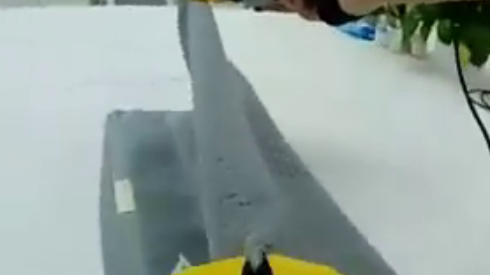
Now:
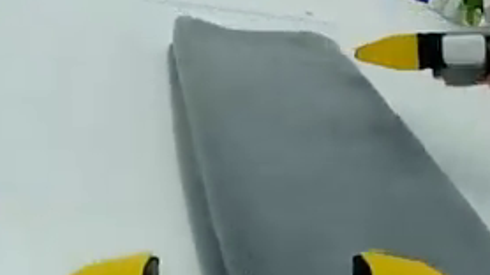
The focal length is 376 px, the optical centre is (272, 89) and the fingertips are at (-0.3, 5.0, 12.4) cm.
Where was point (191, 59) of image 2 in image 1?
[119, 146]
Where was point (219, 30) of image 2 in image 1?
[144, 115]
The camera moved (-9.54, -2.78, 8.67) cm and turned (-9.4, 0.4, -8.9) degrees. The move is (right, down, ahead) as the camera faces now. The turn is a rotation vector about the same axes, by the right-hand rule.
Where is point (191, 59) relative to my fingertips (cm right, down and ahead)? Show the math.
Match in image 1: (119, 146)
Lens distortion: too large to triangulate
Depth ≈ 30.8 cm
Right of the camera = (x - centre x) · depth / focal length = (191 - 272) · 30.8 / 376 = -6.6 cm
Down from the camera = (y - centre y) · depth / focal length = (59 - 89) · 30.8 / 376 = -2.5 cm
From the fingertips = (right, down, depth) - fingertips = (-6.6, -2.5, 30.8) - (-0.3, 5.0, 12.4) = (-6.3, -7.5, 18.4) cm
Would the fingertips close on that exact spot? no
